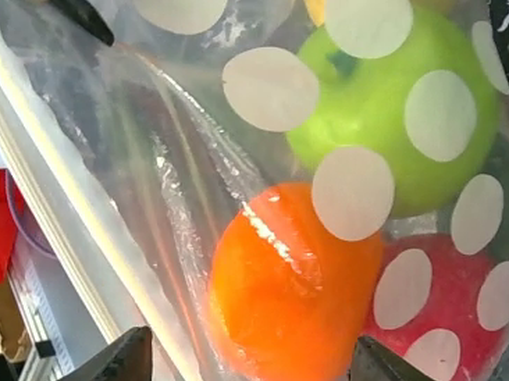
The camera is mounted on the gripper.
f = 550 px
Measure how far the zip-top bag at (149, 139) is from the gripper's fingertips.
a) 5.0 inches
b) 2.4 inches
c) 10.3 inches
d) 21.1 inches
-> b) 2.4 inches
